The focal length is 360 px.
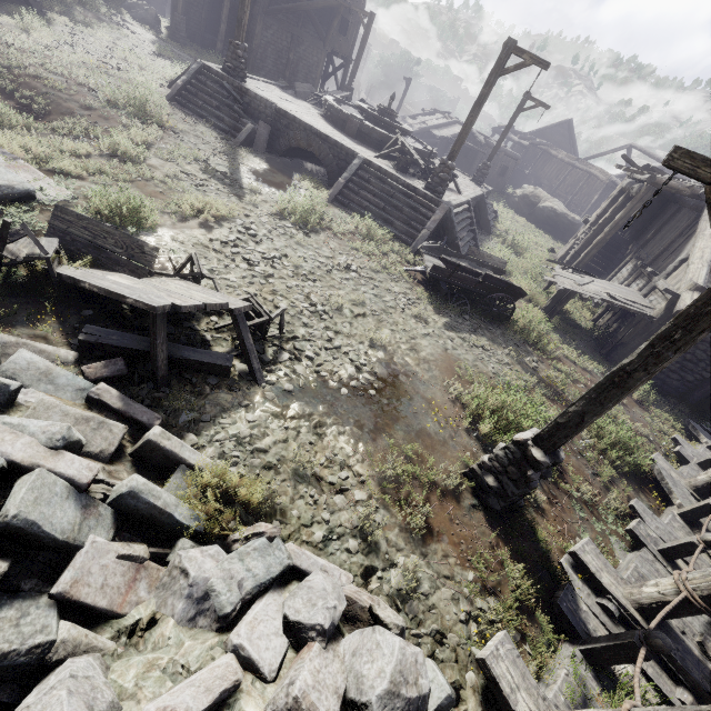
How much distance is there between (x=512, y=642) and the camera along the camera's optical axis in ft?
12.6

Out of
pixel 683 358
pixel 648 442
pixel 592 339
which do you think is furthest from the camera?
pixel 592 339

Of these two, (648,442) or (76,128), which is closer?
(648,442)

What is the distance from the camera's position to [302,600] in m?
3.16

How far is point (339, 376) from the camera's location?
6.27m

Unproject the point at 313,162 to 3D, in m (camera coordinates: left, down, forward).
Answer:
(1.84, -8.53, 15.73)

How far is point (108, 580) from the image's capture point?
2.78 metres

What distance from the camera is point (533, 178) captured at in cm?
3928

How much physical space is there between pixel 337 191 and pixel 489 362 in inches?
332

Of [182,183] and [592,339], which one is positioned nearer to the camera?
[182,183]

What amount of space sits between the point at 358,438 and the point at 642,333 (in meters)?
11.4

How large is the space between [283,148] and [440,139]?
2193cm

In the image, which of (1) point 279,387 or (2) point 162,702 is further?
(1) point 279,387

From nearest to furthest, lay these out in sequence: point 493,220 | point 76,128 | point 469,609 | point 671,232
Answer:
1. point 469,609
2. point 76,128
3. point 671,232
4. point 493,220

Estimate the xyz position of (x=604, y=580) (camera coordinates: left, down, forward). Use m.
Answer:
(-3.44, 3.10, 4.91)

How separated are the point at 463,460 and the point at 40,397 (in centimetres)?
561

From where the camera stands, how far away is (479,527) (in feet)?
16.7

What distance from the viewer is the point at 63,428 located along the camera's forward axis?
9.98ft

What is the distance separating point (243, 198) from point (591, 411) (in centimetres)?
995

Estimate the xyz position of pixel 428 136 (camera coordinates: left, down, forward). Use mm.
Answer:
(-7650, -23067, 37375)

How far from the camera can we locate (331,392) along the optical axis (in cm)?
589

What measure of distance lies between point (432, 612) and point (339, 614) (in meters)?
1.37

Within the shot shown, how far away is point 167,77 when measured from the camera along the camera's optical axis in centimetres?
1664
